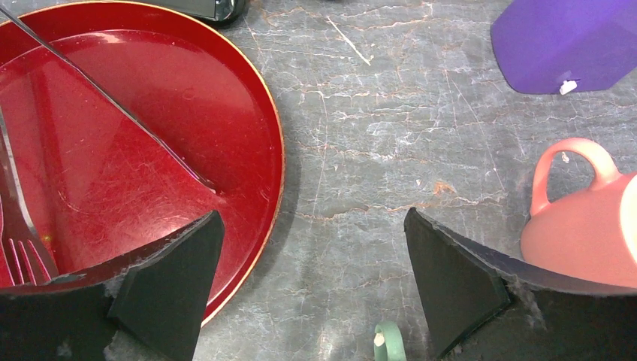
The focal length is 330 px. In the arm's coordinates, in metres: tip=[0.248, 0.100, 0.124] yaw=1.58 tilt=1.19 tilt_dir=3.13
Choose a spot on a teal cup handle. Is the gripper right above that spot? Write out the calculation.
Teal cup handle: pixel (389, 342)
Spot straight below the gripper: (306, 246)
Error right in the image ≈ 0.050 m
Error up in the image ≈ -0.063 m
Image right, in the arm's axes = (cos(yaw), sin(yaw)) = (cos(1.58), sin(1.58)) = (-0.009, 1.000)
Image up, in the arm's axes = (-sin(yaw), cos(yaw)) = (-1.000, -0.009)
Move = error right * image right + error up * image up = 0.050 * (-0.009, 1.000) + (-0.063) * (-1.000, -0.009) = (0.063, 0.051) m
Goal = tip + move = (0.248, 0.100) + (0.063, 0.051) = (0.311, 0.151) m
Length of the move = sqrt(0.063^2 + 0.051^2) = 0.081 m
Lined up (within 0.02 m)? 0.081 >= 0.02, so no
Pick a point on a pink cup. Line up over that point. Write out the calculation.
Pink cup: pixel (593, 226)
Spot straight below the gripper: (306, 246)
Error right in the image ≈ 0.169 m
Error up in the image ≈ 0.004 m
Image right, in the arm's axes = (cos(yaw), sin(yaw)) = (cos(1.58), sin(1.58)) = (-0.009, 1.000)
Image up, in the arm's axes = (-sin(yaw), cos(yaw)) = (-1.000, -0.009)
Move = error right * image right + error up * image up = 0.169 * (-0.009, 1.000) + 0.004 * (-1.000, -0.009) = (-0.006, 0.169) m
Goal = tip + move = (0.248, 0.100) + (-0.006, 0.169) = (0.242, 0.269) m
Length of the move = sqrt((-0.006)^2 + 0.169^2) = 0.169 m
Lined up before the move (within 0.02 m)? 0.169 >= 0.02, so no
